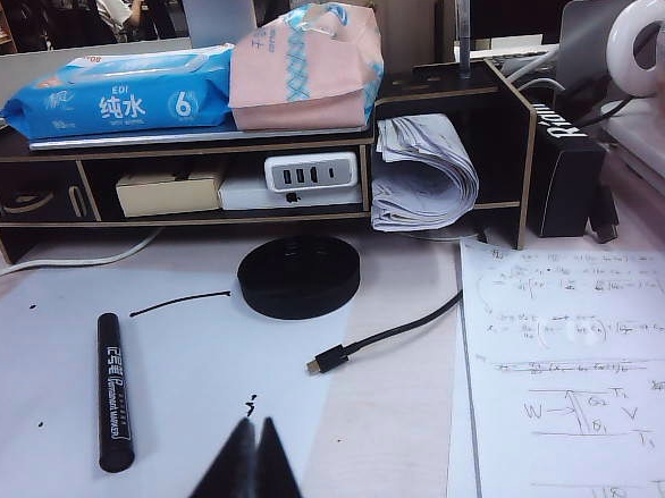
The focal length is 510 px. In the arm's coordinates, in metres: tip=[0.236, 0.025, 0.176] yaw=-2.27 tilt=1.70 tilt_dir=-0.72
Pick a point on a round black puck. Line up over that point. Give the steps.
Round black puck: at (299, 276)
Going straight down, the gripper lands: below the image
Error right in the image ≈ -0.019 m
Error up in the image ≈ 0.293 m
Image right, in the arm's axes = (cos(yaw), sin(yaw)) = (cos(-2.27), sin(-2.27)) = (-0.644, -0.765)
Image up, in the arm's axes = (-sin(yaw), cos(yaw)) = (0.765, -0.644)
Move = error right × image right + error up × image up = -0.019 × (-0.644, -0.765) + 0.293 × (0.765, -0.644) = (0.236, -0.174) m
Target = tip + move = (0.236, 0.025) + (0.236, -0.174) = (0.472, -0.149) m
Length of the move = √(0.236² + (-0.174)²) = 0.293 m
Lined up to begin with (within 0.02 m)? 0.293 ≥ 0.02, so no
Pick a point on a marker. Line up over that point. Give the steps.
Marker: at (112, 390)
Going straight down, the gripper lands: below the image
Error right in the image ≈ -0.128 m
Error up in the image ≈ 0.173 m
Image right, in the arm's axes = (cos(yaw), sin(yaw)) = (cos(-2.27), sin(-2.27)) = (-0.644, -0.765)
Image up, in the arm's axes = (-sin(yaw), cos(yaw)) = (0.765, -0.644)
Move = error right × image right + error up × image up = -0.128 × (-0.644, -0.765) + 0.173 × (0.765, -0.644) = (0.215, -0.013) m
Target = tip + move = (0.236, 0.025) + (0.215, -0.013) = (0.451, 0.012) m
Length of the move = √(0.215² + (-0.013)²) = 0.215 m
Lined up to begin with (within 0.02 m)? 0.215 ≥ 0.02, so no
